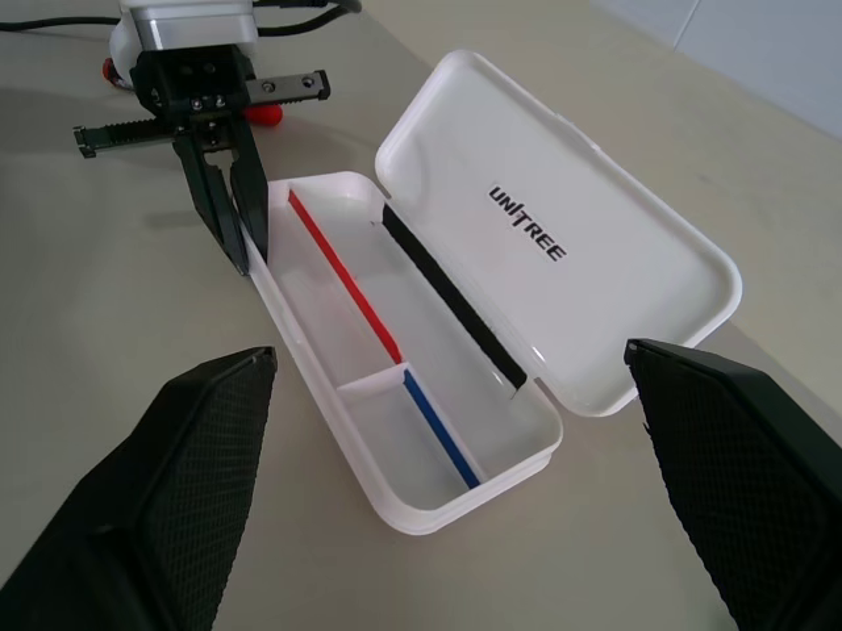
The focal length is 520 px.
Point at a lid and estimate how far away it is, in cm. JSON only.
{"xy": [574, 263], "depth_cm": 24.1}
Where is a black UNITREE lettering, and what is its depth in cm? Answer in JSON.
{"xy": [521, 220], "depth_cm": 25.9}
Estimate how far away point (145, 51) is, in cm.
22.5
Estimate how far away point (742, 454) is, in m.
0.067
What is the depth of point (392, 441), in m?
0.229
